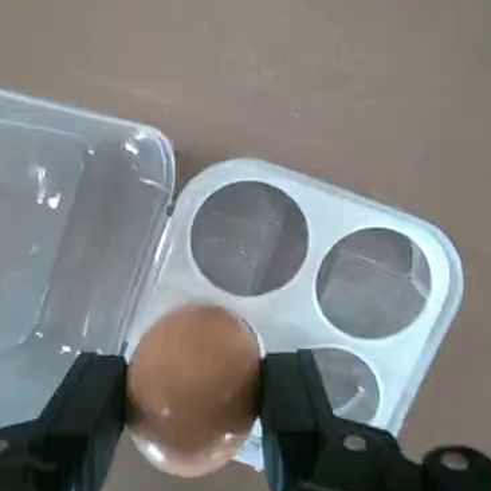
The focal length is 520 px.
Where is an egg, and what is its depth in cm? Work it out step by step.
Location: (193, 372)
Opposite edges: (188, 477), (197, 304)
Apparent size = √((197 − 188)² + (477 − 304)²) = 173 px
True size ≈ 4.2 cm
Distance from the camera = focal length × true size ÷ apparent size = 520 × 4.2 ÷ 173 = 12.6 cm
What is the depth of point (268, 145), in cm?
20.3
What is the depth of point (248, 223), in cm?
18.9
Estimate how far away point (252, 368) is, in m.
0.130
